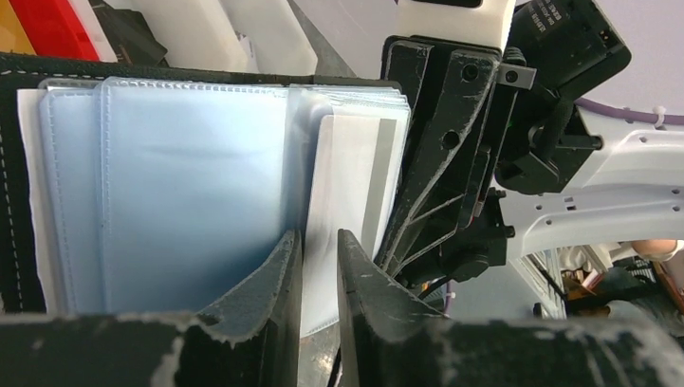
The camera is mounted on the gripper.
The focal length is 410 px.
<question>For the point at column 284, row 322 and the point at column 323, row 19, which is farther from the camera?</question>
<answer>point at column 323, row 19</answer>
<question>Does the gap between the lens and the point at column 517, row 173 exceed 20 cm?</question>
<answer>Yep</answer>
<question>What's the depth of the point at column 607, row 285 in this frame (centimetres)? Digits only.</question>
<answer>320.4</answer>
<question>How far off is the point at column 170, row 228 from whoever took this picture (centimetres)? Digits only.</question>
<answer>11.5</answer>
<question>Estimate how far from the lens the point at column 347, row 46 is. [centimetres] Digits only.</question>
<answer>67.5</answer>
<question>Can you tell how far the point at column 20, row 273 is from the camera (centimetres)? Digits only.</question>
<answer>10.6</answer>
